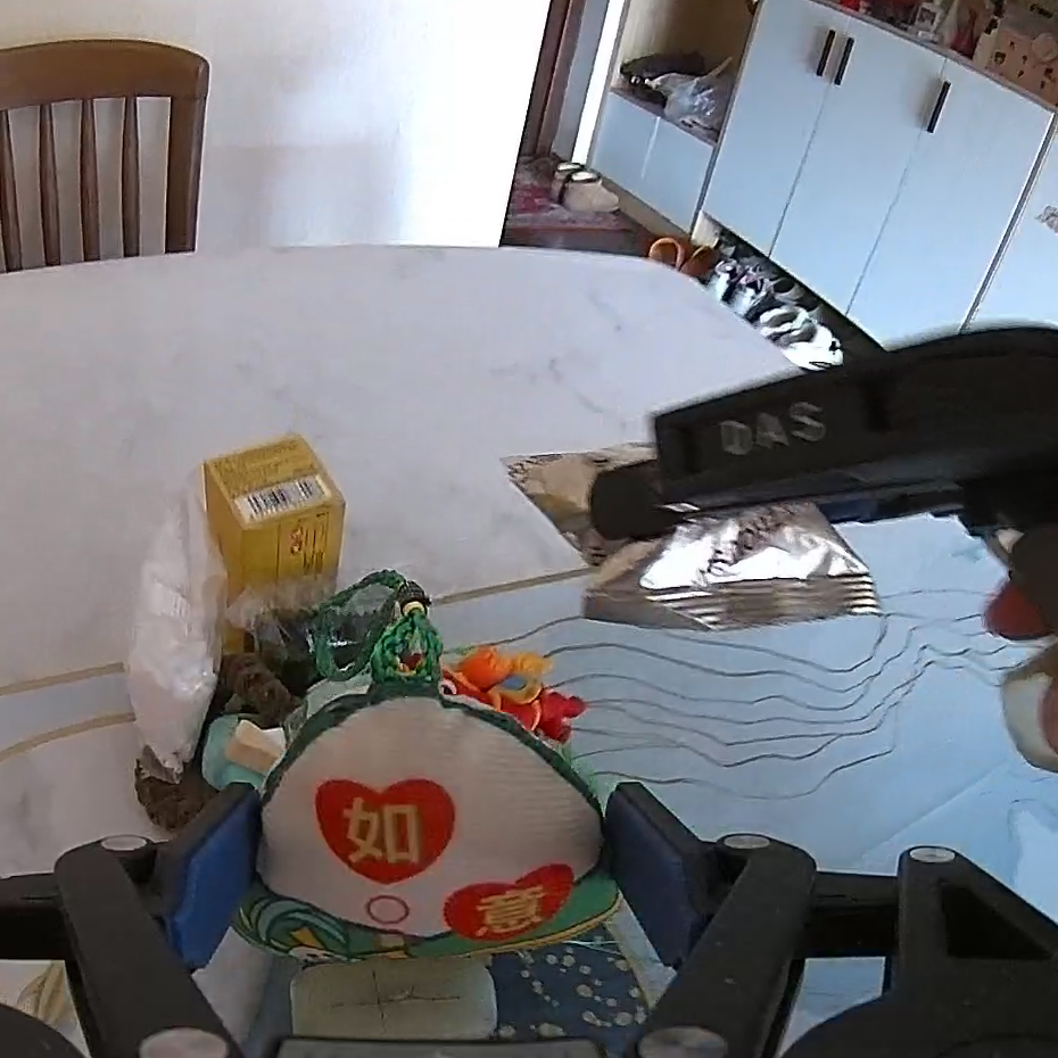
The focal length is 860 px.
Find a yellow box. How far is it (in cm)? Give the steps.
Location: (274, 520)
Opposite edges: (207, 526), (344, 503)
Apparent span = sqrt((344 - 207)^2 + (526 - 503)^2) = 139 px
True span: about 3.9 cm
Depth = focal length * true span / apparent span = 860 * 3.9 / 139 = 24.1 cm
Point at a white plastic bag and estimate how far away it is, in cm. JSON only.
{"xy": [175, 635], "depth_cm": 22.6}
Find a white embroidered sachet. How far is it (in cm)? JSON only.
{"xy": [431, 783], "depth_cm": 12.6}
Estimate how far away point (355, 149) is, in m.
1.121
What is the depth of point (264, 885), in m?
0.133
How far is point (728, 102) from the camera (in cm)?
218.3
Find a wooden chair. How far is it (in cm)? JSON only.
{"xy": [50, 74], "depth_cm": 78.5}
